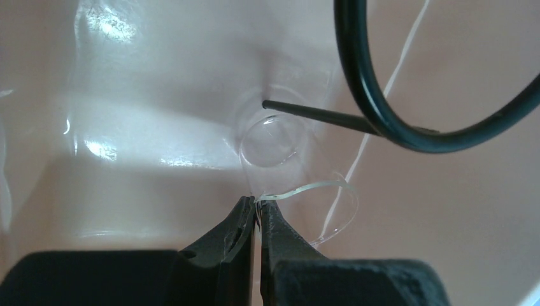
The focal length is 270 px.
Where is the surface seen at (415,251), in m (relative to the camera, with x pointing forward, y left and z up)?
(0.138, -0.072, -0.048)

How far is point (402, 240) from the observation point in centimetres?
14.5

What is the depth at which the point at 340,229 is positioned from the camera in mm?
188

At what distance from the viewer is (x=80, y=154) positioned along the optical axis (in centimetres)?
15.7

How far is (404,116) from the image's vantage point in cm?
15.2

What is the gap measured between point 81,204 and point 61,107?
0.063 m

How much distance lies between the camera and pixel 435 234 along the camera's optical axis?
130 mm

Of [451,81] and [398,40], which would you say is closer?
[451,81]

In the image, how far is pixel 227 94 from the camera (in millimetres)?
171

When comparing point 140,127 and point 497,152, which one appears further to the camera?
point 140,127

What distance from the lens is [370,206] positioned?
0.547 ft

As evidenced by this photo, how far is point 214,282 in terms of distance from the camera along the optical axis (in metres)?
0.046

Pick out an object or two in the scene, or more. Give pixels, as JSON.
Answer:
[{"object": "black wire ring tripod", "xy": [382, 96]}]

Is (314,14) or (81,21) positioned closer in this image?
(81,21)

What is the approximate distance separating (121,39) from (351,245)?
7.05 inches

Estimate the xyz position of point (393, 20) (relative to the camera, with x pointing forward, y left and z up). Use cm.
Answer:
(16.0, -7.0, 8.0)

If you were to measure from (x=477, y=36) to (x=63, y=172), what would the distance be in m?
0.225

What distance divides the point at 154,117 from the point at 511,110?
0.164 m
